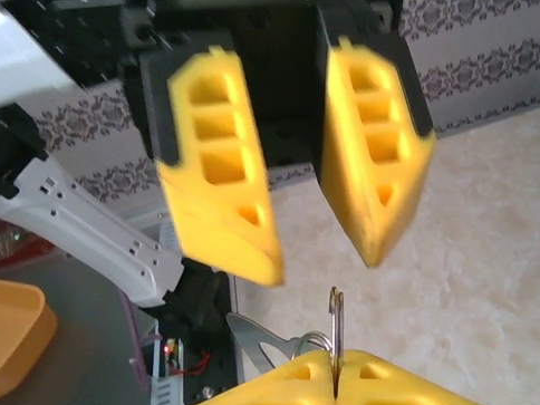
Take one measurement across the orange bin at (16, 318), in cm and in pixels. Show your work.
Real size ≈ 15.2 cm
Edges: (17, 283), (17, 385)
Apparent size = 385 − 283 = 102 px
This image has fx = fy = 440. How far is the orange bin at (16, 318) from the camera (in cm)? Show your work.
Depth = focal length × real size / apparent size = 440 × 15.2 / 102 = 65.6 cm
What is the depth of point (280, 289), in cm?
66.1
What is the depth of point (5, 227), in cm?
84.4
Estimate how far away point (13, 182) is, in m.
0.386
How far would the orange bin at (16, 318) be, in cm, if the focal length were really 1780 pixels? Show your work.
Depth = focal length × real size / apparent size = 1780 × 15.2 / 102 = 265.3 cm
